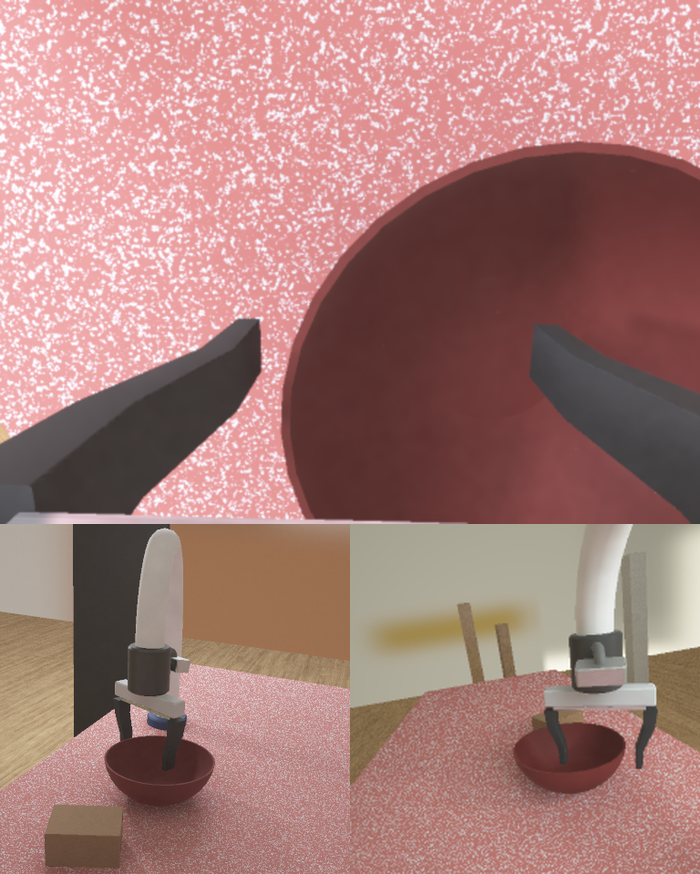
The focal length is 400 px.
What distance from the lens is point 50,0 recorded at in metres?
0.17

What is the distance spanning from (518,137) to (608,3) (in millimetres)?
65

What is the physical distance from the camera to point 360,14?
17.0 cm

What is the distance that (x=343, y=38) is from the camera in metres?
0.17

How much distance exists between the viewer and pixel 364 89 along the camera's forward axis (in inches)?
6.90

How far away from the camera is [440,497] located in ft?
0.61

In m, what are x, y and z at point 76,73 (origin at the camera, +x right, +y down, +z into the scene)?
(-0.117, -0.081, 0.177)

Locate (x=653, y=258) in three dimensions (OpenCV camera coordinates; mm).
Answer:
(124, -2, 158)

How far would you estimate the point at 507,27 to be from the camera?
0.17m

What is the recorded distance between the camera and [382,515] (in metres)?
0.17

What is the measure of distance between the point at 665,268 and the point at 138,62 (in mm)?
236

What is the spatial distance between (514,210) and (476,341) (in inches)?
2.66

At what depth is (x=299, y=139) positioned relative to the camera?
0.591ft

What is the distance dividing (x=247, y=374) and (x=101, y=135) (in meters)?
0.13

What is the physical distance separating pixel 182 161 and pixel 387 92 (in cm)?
9.6

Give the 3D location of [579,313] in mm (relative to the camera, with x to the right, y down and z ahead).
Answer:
(110, 25, 187)

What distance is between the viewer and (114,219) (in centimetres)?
18.9
